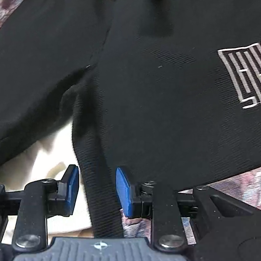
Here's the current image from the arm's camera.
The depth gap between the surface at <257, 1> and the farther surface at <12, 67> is 2 inches.
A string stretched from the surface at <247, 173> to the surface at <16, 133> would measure 10 inches.
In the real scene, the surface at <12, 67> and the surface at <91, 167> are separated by 8 inches, point to point.
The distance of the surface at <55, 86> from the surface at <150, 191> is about 8 inches.
